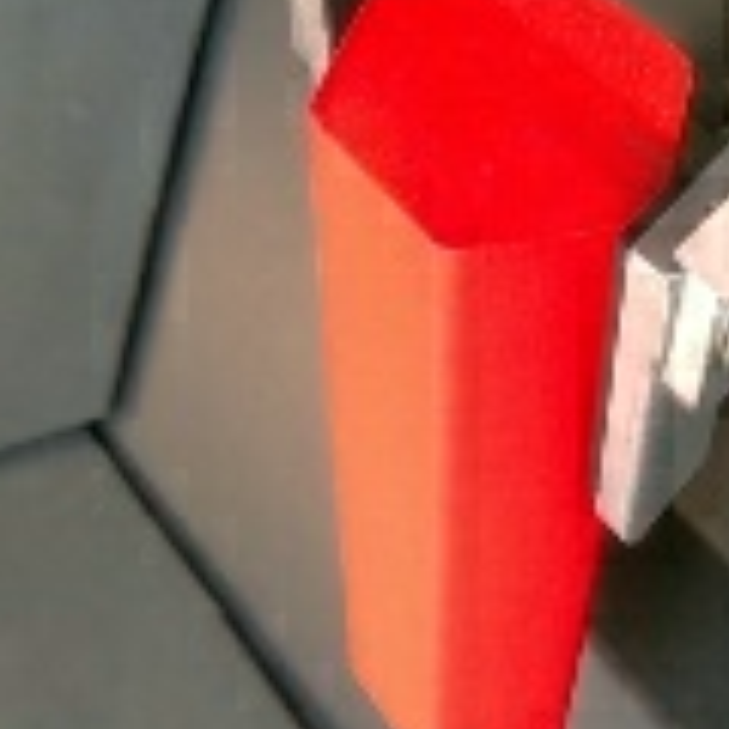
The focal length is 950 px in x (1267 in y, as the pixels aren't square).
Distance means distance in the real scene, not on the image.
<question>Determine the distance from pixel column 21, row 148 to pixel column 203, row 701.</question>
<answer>17.9 cm</answer>
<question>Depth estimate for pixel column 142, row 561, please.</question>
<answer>41.5 cm</answer>
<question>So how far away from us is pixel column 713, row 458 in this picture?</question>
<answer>25.9 cm</answer>
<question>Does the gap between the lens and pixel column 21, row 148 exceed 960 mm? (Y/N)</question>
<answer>N</answer>
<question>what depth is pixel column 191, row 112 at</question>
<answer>39.8 cm</answer>
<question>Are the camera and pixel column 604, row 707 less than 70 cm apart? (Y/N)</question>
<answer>Y</answer>
